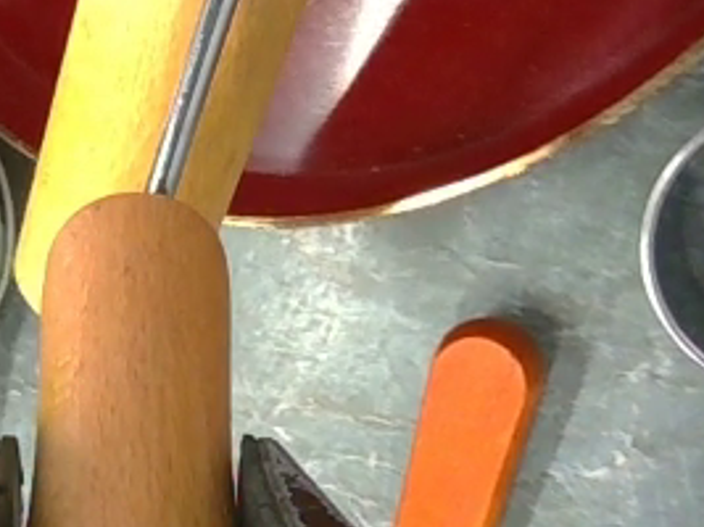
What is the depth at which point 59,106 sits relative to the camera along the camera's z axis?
8.55 inches

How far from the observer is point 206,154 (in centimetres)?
20.4

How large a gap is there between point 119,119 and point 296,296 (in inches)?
4.70

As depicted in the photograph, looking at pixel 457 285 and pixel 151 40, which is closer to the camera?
pixel 151 40

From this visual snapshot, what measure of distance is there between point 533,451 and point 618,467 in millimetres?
20

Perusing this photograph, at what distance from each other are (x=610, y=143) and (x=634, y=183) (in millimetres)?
11

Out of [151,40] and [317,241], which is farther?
[317,241]

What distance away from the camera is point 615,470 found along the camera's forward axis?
0.291 meters

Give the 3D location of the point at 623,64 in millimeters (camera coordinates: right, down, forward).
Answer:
(58, -43, 268)

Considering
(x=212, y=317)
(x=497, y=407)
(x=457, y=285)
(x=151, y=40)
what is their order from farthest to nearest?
(x=457, y=285) → (x=497, y=407) → (x=151, y=40) → (x=212, y=317)

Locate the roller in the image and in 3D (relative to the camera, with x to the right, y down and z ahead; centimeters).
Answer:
(138, 67), at (-3.8, -3.5, 19.9)

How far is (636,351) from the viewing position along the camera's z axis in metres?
0.284

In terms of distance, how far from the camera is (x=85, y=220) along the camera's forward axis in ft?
0.538

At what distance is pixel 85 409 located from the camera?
133 millimetres

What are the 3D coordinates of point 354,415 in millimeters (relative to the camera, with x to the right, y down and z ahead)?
(0, 42, 315)

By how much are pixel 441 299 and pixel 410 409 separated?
0.032 meters

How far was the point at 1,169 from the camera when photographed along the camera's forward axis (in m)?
0.349

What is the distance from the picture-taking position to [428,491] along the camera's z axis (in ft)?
0.951
